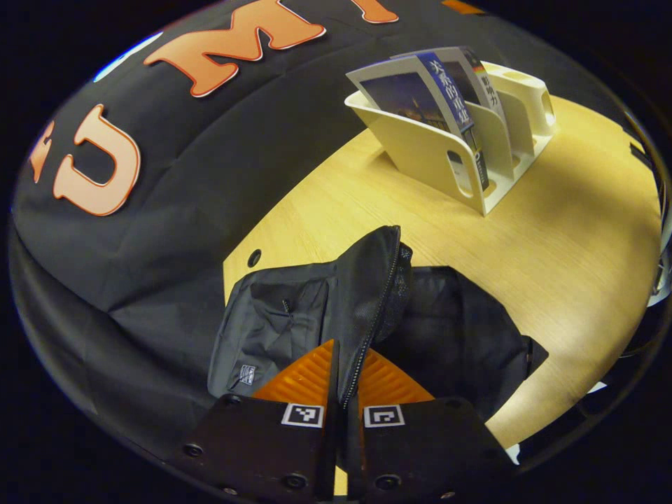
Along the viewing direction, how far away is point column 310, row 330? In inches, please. Maybe 10.8 inches.
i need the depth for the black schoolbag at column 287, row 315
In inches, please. The black schoolbag at column 287, row 315 sits about 11.9 inches away.
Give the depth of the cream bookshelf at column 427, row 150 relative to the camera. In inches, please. Maybe 10.0 inches.
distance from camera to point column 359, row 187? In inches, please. Roughly 18.0 inches.
